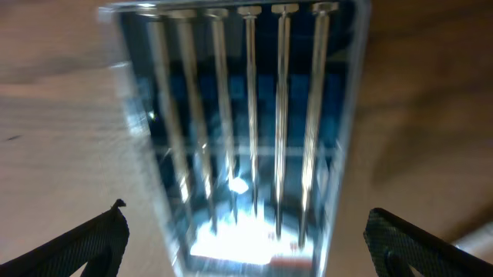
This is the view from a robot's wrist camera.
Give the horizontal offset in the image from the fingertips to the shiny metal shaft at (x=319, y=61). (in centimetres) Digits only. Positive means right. 2.4
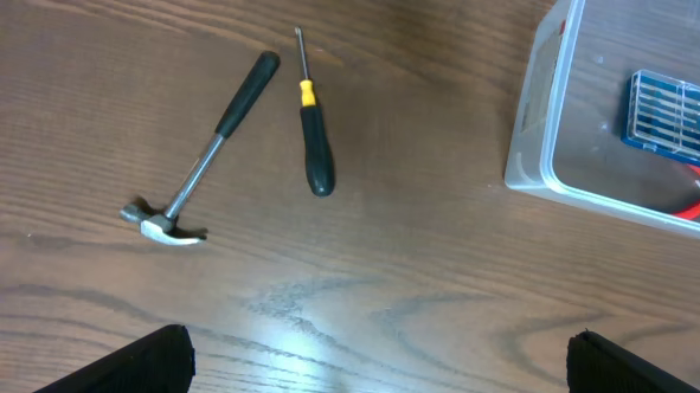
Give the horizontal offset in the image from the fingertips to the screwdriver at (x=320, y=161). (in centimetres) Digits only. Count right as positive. -5.1
